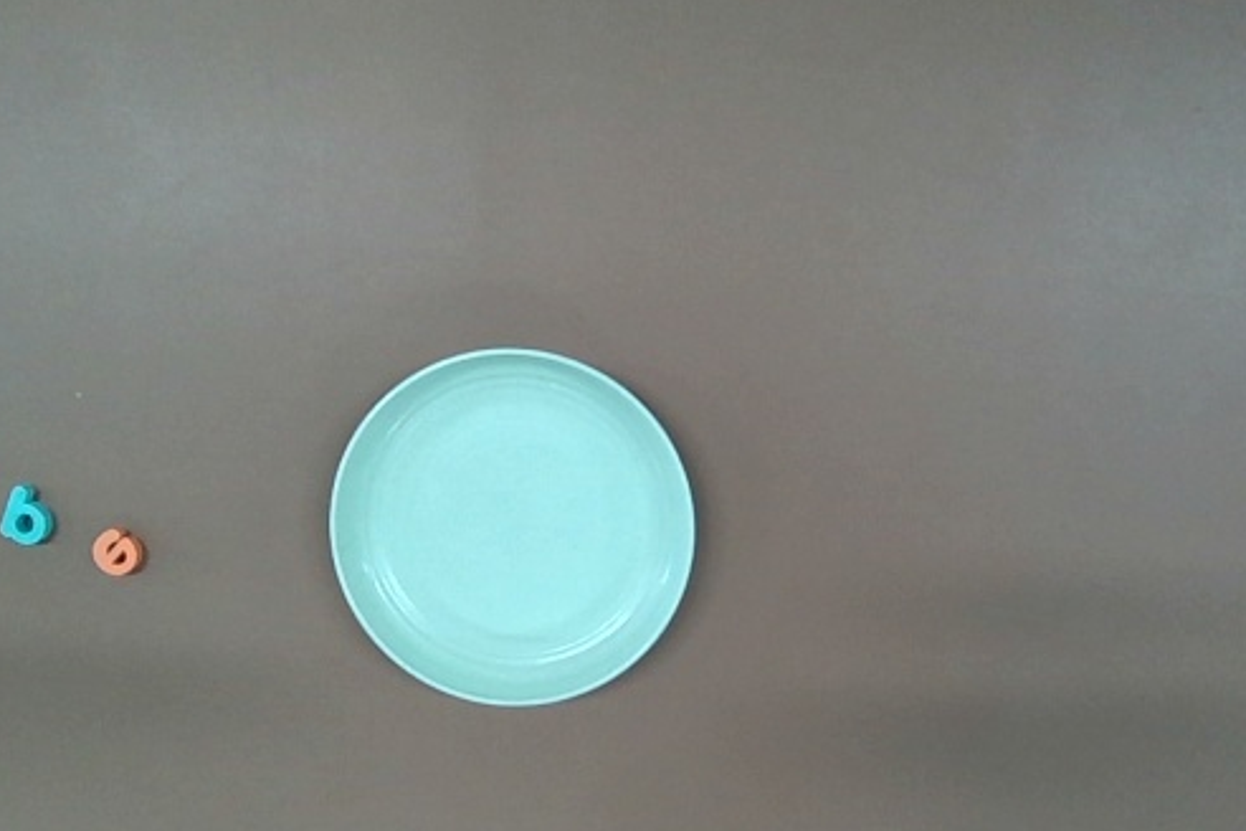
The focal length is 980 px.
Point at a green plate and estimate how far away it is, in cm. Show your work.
Pixel: (512, 525)
Endpoints: (330, 528), (692, 528)
Size in the image = 692 - 330 = 362 px
Physical size ~ 19.8 cm
Distance = focal length * physical size / size in the image = 980 * 19.8 / 362 = 53.6 cm
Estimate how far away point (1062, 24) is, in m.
0.503
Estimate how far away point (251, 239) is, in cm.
53.3
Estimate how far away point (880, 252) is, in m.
0.526
